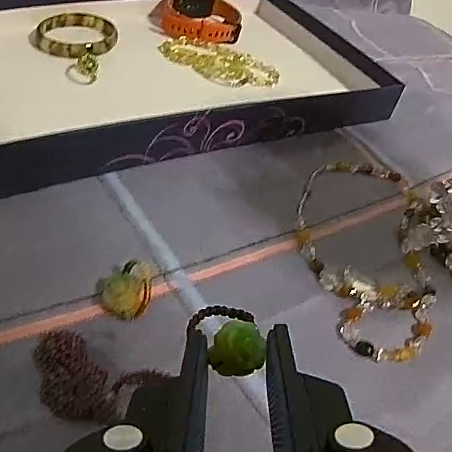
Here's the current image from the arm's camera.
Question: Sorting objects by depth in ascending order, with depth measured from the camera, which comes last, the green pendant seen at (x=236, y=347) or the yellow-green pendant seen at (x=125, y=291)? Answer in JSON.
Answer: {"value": "the yellow-green pendant"}

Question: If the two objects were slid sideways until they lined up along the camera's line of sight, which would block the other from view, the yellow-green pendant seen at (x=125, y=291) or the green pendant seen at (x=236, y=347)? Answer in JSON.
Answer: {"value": "the green pendant"}

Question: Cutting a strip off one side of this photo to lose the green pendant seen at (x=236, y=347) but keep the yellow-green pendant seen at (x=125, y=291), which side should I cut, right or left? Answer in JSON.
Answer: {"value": "right"}

